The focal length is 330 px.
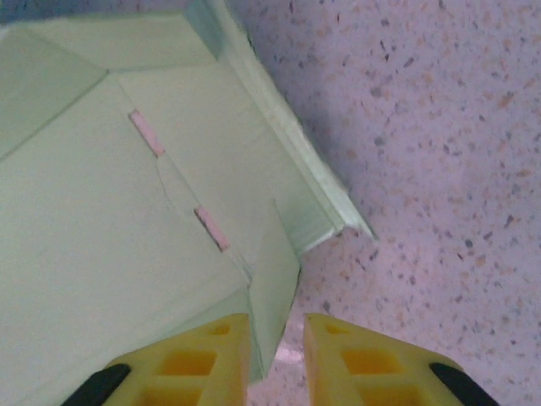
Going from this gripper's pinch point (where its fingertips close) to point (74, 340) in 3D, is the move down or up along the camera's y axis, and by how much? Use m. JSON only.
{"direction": "down", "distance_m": 0.028}

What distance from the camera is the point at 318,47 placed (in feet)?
0.384

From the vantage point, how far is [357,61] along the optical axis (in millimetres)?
116

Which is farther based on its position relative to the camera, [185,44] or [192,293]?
[192,293]

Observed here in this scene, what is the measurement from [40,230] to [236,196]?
9.0 cm

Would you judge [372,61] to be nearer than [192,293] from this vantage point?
Yes

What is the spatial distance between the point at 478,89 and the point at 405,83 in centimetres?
2.5

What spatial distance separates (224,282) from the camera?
13.8 centimetres

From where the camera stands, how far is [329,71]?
4.65 inches

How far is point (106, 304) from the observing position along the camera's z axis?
0.481 ft

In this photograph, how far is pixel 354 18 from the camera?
11.4 centimetres

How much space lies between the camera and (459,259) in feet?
0.409

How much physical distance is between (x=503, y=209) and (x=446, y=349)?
59mm

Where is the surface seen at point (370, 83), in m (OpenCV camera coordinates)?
(0.035, -0.044, 0.117)

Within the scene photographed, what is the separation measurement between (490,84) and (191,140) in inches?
4.29

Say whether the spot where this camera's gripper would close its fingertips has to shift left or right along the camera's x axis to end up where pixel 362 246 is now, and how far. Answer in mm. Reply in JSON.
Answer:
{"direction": "right", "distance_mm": 34}

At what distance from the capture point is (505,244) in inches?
4.79

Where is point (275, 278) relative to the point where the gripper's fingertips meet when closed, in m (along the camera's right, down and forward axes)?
(0.000, -0.009, 0.025)

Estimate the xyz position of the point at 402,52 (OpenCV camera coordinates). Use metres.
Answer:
(0.046, -0.054, 0.114)

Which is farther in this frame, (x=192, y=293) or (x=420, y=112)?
(x=192, y=293)

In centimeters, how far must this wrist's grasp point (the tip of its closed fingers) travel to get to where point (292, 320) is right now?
4.6

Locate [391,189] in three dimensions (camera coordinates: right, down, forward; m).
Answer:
(0.045, -0.006, 0.123)

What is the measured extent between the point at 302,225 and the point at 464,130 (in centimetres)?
6.7

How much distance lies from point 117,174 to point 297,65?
0.083m

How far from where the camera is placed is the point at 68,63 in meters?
0.112
